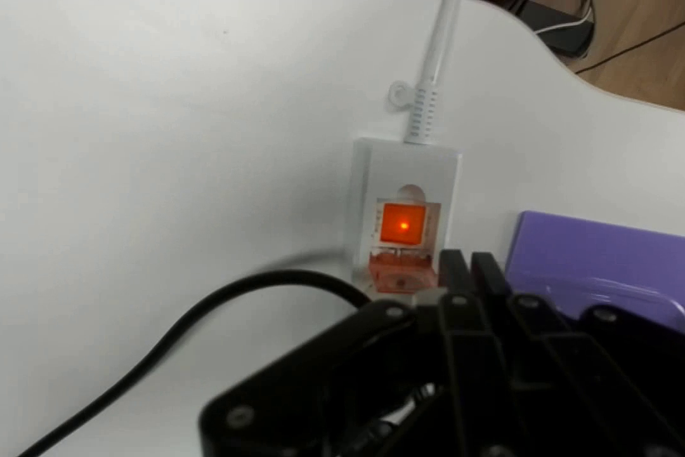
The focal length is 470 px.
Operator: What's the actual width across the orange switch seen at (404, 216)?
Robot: About 2.3 cm.
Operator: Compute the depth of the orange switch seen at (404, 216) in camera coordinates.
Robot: About 25.2 cm.
